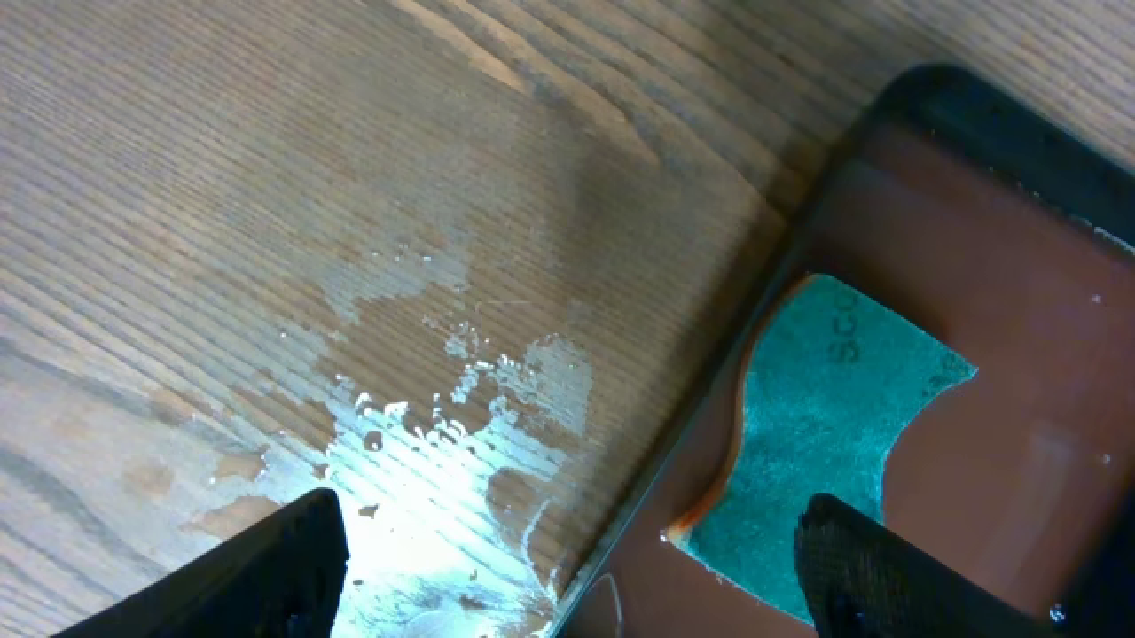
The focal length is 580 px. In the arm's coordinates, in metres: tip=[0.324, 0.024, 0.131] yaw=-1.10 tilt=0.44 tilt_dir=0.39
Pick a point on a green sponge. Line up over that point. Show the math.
Green sponge: at (848, 371)
Where the gripper would land: (557, 395)
Offset right in the picture ≈ 0.103 m
Offset up in the picture ≈ 0.014 m
Picture right, in the arm's axes = (cos(yaw), sin(yaw)) = (cos(-1.10), sin(-1.10)) = (0.454, -0.891)
Picture up, in the arm's axes = (-sin(yaw), cos(yaw)) = (0.891, 0.454)
Move = offset right · picture right + offset up · picture up = 0.103 · (0.454, -0.891) + 0.014 · (0.891, 0.454) = (0.059, -0.085) m
Target = tip + move = (0.324, 0.024) + (0.059, -0.085) = (0.383, -0.061) m
Length of the move = √(0.059² + (-0.085)²) = 0.103 m
Lined up before the move (within 0.02 m)? 0.103 ≥ 0.02, so no
